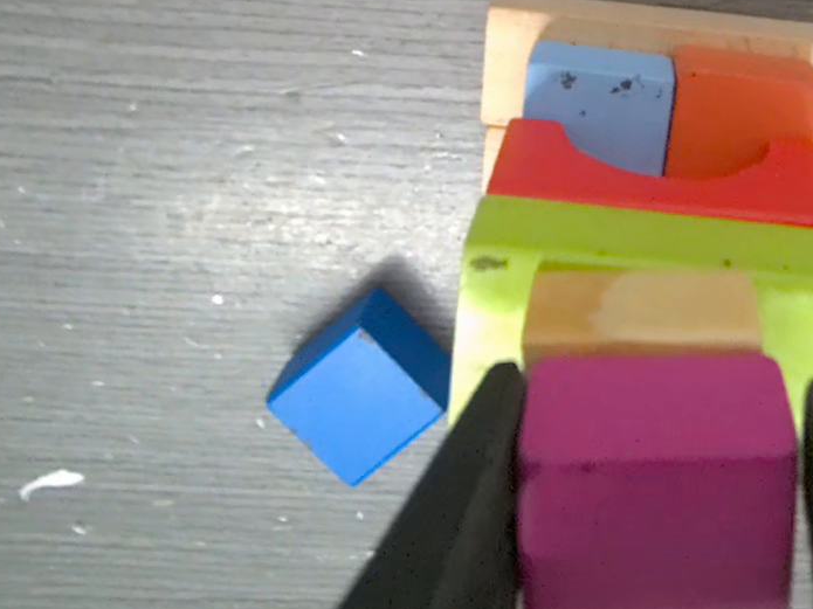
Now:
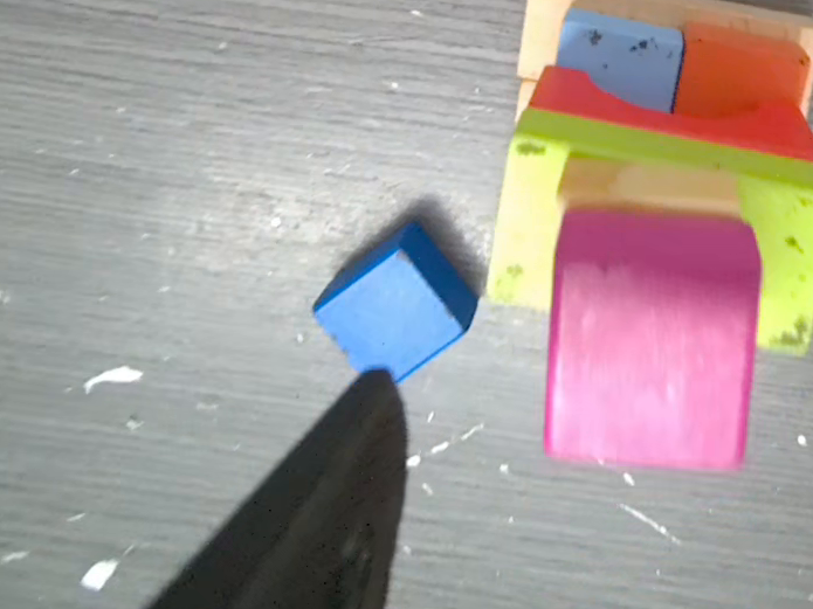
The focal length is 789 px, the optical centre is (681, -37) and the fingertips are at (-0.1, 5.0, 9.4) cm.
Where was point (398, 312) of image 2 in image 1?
[364, 397]
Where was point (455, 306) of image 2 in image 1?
[429, 384]
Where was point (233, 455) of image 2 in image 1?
[198, 552]
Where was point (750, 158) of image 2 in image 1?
[762, 237]
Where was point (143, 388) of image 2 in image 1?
[87, 491]
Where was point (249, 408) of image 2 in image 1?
[210, 502]
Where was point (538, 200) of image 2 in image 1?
[503, 327]
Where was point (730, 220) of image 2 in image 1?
[742, 351]
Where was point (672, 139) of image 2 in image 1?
[664, 219]
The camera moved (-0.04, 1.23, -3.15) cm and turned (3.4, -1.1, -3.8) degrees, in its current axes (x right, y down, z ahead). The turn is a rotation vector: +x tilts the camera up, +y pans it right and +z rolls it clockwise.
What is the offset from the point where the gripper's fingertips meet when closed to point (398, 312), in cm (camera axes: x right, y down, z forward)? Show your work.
Match in image 1: (364, 397)
Lens distortion: small
Corrected for the turn = (364, 397) rotated by (-3.4, 1.1, 3.8) degrees = (341, 434)
Parallax in y = 434 - 312 = 122 px
Pixels from centre = 434 - (-37) = 471 px
Depth = (focal length * move down - pixels from centre * move ahead) / parallax = (789 * 1.23 - 471 * (-3.15)) / 122 = (970.47 - (-1483.65)) / 122 = 2454.12 / 122 = 20.1 cm
Right of the camera: about -7.2 cm
Down from the camera: about 8.3 cm
From the fingertips = (right, down, depth) - fingertips = (-7.2, 8.3, 20.1) - (-0.1, 5.0, 9.4) = (-7.1, 3.3, 10.7) cm
Is that point where the fingertips would close? no
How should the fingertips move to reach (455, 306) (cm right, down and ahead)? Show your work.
Match in image 1: (429, 384)
Lens distortion: small
Corrected for the turn = (429, 384) rotated by (-3.4, 1.1, 3.8) degrees = (408, 425)
Parallax in y = 425 - 306 = 119 px
Pixels from centre = 425 - (-37) = 462 px
Depth = (focal length * move down - pixels from centre * move ahead) / parallax = (789 * 1.23 - 462 * (-3.15)) / 119 = (970.47 - (-1455.3)) / 119 = 2425.77 / 119 = 20.4 cm
Right of the camera: about -5.8 cm
Down from the camera: about 8.3 cm
From the fingertips = (right, down, depth) - fingertips = (-5.8, 8.3, 20.4) - (-0.1, 5.0, 9.4) = (-5.7, 3.3, 11.0) cm
Is that point where the fingertips would close? no
